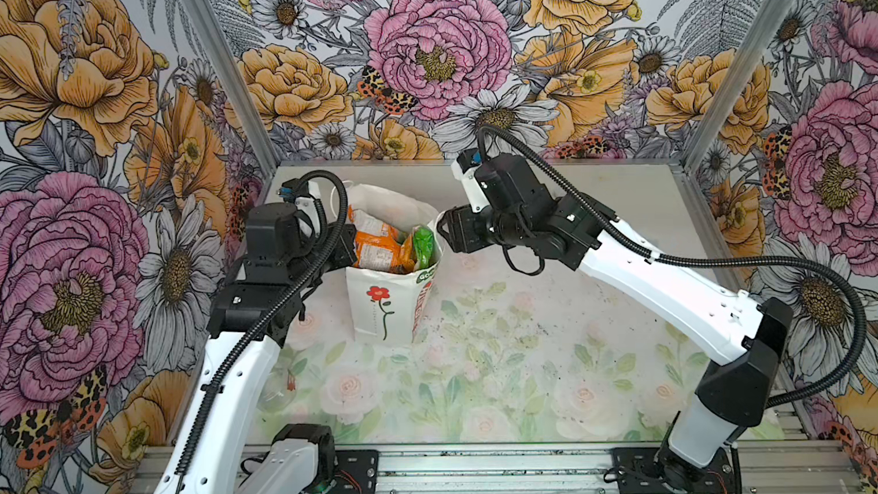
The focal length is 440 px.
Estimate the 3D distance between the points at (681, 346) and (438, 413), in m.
0.514
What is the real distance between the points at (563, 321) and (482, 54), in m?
0.627
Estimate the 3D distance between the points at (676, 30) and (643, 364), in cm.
72.6
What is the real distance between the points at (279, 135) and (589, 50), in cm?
82.2
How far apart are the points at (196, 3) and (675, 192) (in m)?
1.205
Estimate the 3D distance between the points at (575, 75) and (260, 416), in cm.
99.0
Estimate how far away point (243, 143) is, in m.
1.120
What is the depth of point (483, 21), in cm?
95.8
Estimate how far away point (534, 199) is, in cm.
54.2
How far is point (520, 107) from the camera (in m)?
1.129
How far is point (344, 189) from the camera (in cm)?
55.3
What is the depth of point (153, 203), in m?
0.792
